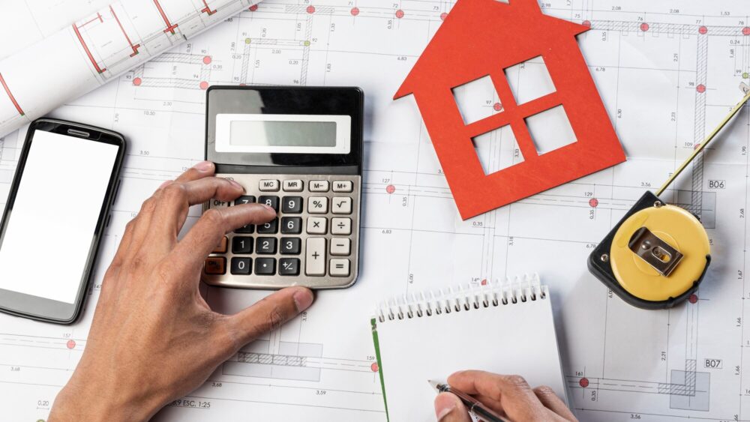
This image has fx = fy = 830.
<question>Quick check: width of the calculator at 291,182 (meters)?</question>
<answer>0.106 m.</answer>
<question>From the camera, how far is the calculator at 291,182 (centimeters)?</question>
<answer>55.5 cm.</answer>
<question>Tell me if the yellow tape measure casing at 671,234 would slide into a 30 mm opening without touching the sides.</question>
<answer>No.</answer>
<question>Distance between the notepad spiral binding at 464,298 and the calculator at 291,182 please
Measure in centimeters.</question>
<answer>13.7 cm.</answer>
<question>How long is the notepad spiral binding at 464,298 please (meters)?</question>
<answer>0.110 m.</answer>
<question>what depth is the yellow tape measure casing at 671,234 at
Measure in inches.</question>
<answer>20.5 in.</answer>
